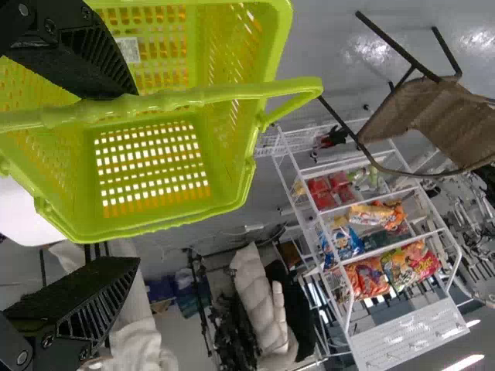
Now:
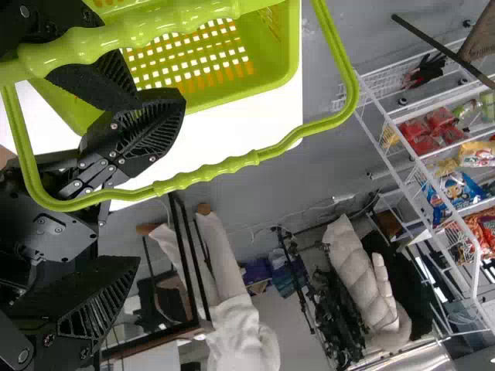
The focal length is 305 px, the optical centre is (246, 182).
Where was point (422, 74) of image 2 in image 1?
[331, 140]
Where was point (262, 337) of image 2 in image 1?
[162, 362]
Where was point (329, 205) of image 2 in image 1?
[240, 233]
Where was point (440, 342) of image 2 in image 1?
[319, 362]
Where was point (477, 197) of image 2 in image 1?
[357, 249]
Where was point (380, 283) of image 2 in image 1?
[276, 309]
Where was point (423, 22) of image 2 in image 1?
[336, 100]
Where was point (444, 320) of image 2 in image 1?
[324, 343]
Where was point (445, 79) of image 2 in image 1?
[347, 144]
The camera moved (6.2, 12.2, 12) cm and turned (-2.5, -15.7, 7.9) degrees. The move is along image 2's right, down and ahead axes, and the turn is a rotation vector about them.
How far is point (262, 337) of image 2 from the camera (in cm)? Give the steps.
In image 1: (162, 362)
Lens distortion: small
With the camera's turn undone = (162, 362) rotated by (2.5, 15.7, -7.9) degrees = (271, 344)
Disparity in x = 271 − 262 = 9 px, too small to triangulate
Estimated depth ≈ 207.1 cm
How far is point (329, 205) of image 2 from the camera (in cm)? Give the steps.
In image 1: (240, 233)
Lens distortion: small
With the camera's turn undone = (240, 233) rotated by (2.5, 15.7, -7.9) degrees = (331, 215)
Disparity in y = 215 − 205 = 10 px
Pixels from centre = 215 − 182 = 33 px
Depth = (focal length × move down − pixels from centre × move ahead) ÷ disparity = (305 × 12.2 − 33 × 12) ÷ 10 = (3721 − 396) ÷ 10 = 3325 ÷ 10 = 332.5 cm
